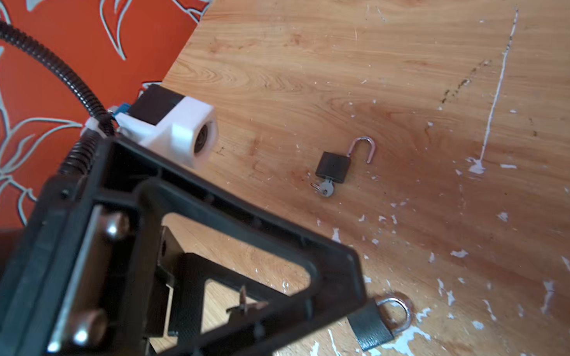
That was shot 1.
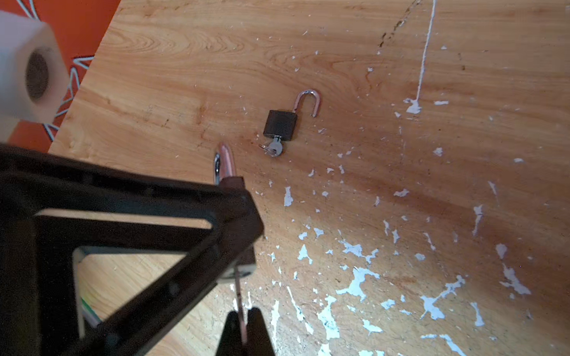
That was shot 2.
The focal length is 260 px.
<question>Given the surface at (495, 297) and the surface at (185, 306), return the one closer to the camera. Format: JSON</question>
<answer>{"estimate": "surface at (185, 306)"}</answer>
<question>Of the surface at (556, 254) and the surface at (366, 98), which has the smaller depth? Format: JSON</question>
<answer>{"estimate": "surface at (556, 254)"}</answer>
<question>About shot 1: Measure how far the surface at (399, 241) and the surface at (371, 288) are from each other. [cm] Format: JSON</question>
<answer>{"estimate_cm": 4.9}</answer>
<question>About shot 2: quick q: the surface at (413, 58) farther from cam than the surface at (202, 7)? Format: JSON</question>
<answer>{"estimate": false}</answer>
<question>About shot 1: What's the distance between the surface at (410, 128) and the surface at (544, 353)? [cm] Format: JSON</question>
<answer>{"estimate_cm": 19.2}</answer>
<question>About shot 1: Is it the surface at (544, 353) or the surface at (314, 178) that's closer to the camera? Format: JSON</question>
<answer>{"estimate": "surface at (544, 353)"}</answer>
